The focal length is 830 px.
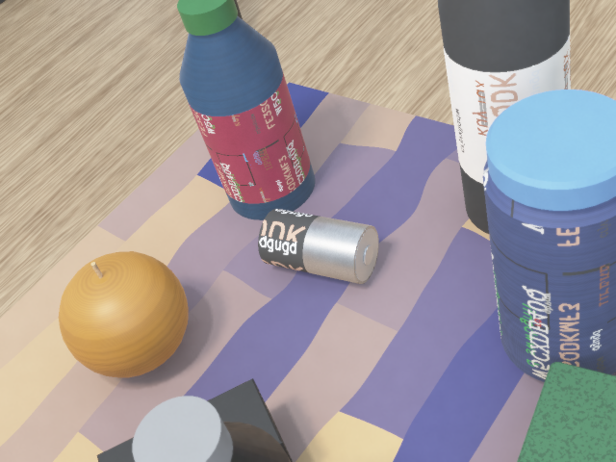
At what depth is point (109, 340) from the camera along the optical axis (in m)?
0.419

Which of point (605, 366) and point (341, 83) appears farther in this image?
point (341, 83)

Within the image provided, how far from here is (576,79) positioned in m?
1.505

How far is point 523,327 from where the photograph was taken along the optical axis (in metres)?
0.372

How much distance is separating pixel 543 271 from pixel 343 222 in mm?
148

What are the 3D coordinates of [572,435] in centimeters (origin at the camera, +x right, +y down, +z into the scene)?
(10.8, 8.3, 33.9)

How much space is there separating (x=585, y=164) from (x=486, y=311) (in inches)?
5.77

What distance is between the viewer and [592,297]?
34.3cm

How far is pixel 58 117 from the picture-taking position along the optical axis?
1815mm

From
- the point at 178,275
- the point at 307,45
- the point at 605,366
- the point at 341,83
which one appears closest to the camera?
the point at 605,366

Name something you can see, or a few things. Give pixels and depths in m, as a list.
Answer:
- bottle [243,110]: 0.463 m

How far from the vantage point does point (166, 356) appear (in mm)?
440

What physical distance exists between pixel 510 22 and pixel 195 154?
10.99 inches

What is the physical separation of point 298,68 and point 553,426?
145.4cm

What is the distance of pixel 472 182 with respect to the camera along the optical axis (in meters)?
0.452

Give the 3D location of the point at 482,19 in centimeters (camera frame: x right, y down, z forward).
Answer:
(7.8, -9.4, 37.0)

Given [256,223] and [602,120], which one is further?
[256,223]

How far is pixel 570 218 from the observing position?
0.313 m
